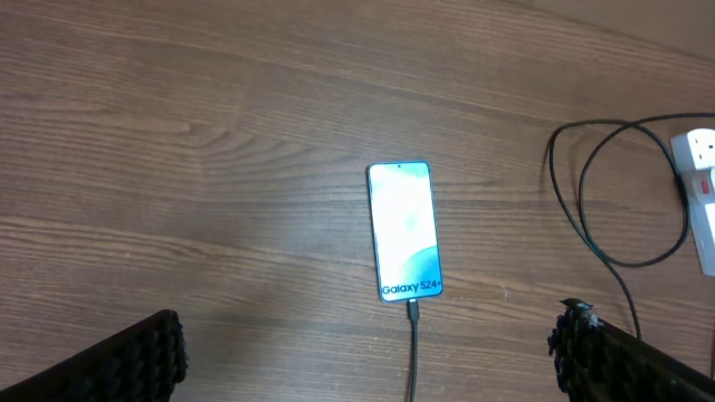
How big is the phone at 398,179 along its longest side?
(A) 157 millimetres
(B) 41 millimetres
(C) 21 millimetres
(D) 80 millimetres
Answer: A
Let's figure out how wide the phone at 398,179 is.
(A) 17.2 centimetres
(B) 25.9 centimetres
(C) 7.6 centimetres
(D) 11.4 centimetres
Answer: C
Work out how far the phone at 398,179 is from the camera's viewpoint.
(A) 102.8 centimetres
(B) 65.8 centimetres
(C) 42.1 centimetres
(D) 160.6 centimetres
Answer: C
